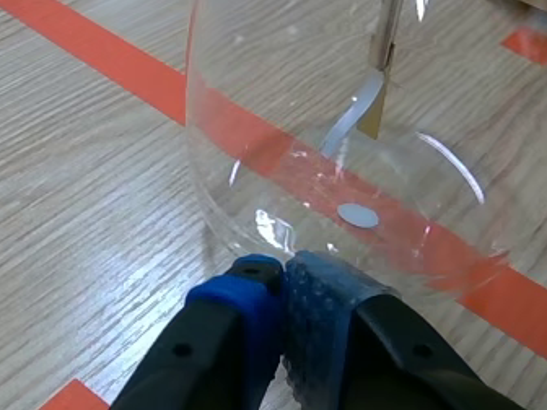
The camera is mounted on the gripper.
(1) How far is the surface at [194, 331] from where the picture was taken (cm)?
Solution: 9.3 cm.
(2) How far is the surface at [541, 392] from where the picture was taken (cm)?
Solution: 15.0 cm.
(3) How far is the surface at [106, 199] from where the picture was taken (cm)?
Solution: 19.0 cm.
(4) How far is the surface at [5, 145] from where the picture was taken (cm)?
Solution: 20.6 cm.
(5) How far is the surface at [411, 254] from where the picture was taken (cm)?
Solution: 17.4 cm.
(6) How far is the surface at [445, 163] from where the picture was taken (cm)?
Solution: 20.0 cm.
